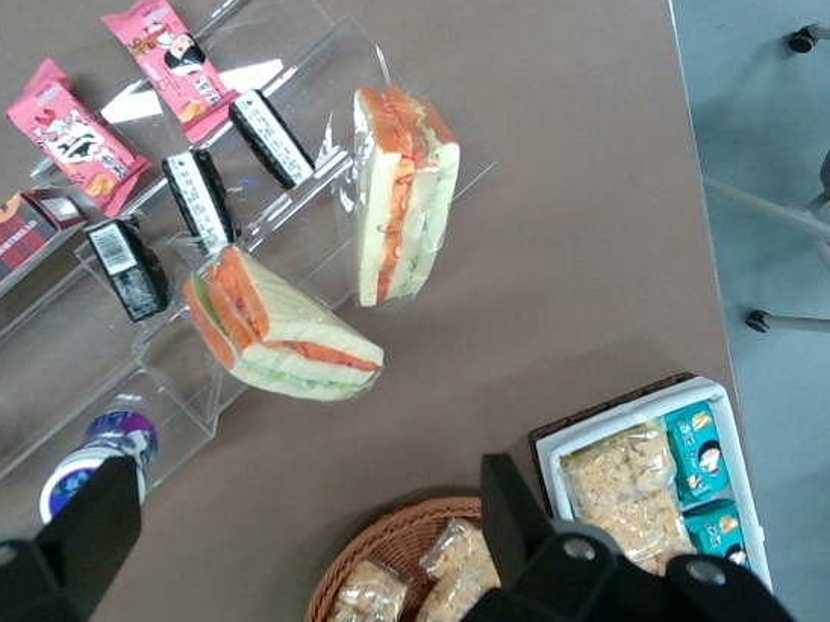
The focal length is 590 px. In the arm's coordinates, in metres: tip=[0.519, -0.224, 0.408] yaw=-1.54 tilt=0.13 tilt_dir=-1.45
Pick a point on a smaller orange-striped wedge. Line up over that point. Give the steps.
Smaller orange-striped wedge: at (283, 330)
Spot straight below the gripper: (296, 318)
Gap right in the picture ≈ -0.007 m
Gap up in the picture ≈ -0.004 m
Picture right, in the arm's axes = (cos(yaw), sin(yaw)) = (cos(-1.54), sin(-1.54)) = (0.031, -1.000)
Picture up, in the arm's axes = (-sin(yaw), cos(yaw)) = (1.000, 0.031)
Move = gap right * picture right + gap up * picture up = -0.007 * (0.031, -1.000) + (-0.004) * (1.000, 0.031) = (-0.004, 0.007) m
Target = tip + move = (0.519, -0.224) + (-0.004, 0.007) = (0.515, -0.217) m
Distance to move = sqrt((-0.004)^2 + 0.007^2) = 0.008 m
Lined up already (within 0.02 m)? 0.008 < 0.02, so yes
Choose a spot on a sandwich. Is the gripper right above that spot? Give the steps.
Sandwich: at (394, 195)
Spot straight below the gripper: (296, 318)
Gap right in the picture ≈ 0.057 m
Gap up in the picture ≈ 0.068 m
Picture right, in the arm's axes = (cos(yaw), sin(yaw)) = (cos(-1.54), sin(-1.54)) = (0.031, -1.000)
Picture up, in the arm's axes = (-sin(yaw), cos(yaw)) = (1.000, 0.031)
Move = gap right * picture right + gap up * picture up = 0.057 * (0.031, -1.000) + 0.068 * (1.000, 0.031) = (0.070, -0.055) m
Target = tip + move = (0.519, -0.224) + (0.070, -0.055) = (0.589, -0.279) m
Distance to move = sqrt(0.070^2 + (-0.055)^2) = 0.089 m
Lined up (within 0.02 m)? 0.089 >= 0.02, so no
